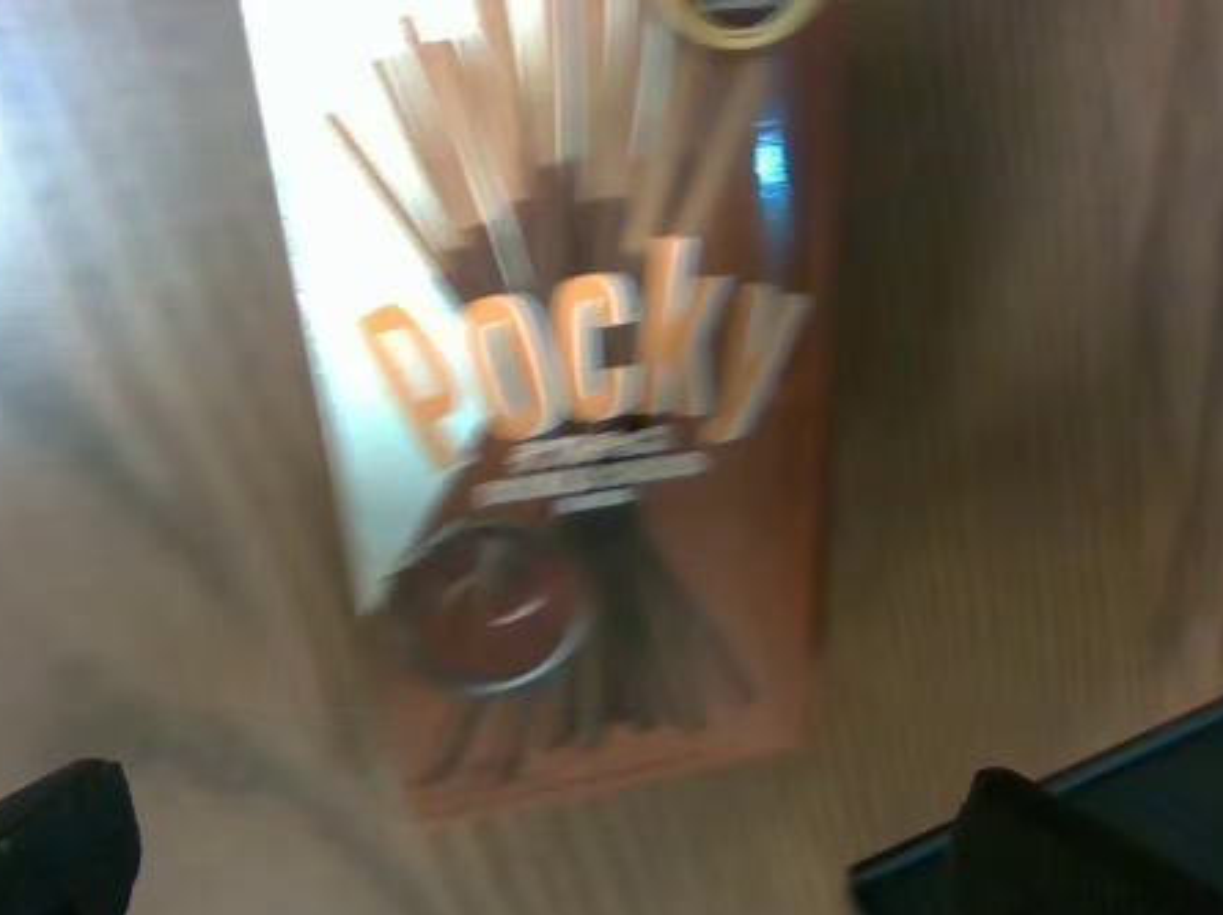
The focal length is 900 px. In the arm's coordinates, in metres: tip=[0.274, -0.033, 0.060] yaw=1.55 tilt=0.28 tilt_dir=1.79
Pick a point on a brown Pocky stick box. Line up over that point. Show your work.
Brown Pocky stick box: pixel (551, 155)
Where the gripper would land: (447, 595)
Error right in the image: about 0.016 m
Error up in the image: about 0.064 m
Image right, in the arm's axes = (cos(yaw), sin(yaw)) = (cos(1.55), sin(1.55)) = (0.021, 1.000)
Image up, in the arm's axes = (-sin(yaw), cos(yaw)) = (-1.000, 0.021)
Move = error right * image right + error up * image up = 0.016 * (0.021, 1.000) + 0.064 * (-1.000, 0.021) = (-0.064, 0.017) m
New position = tip + move = (0.274, -0.033) + (-0.064, 0.017) = (0.210, -0.016) m
Distance to move = sqrt((-0.064)^2 + 0.017^2) = 0.066 m
Lined up already (within 0.02 m)? 0.066 >= 0.02, so no
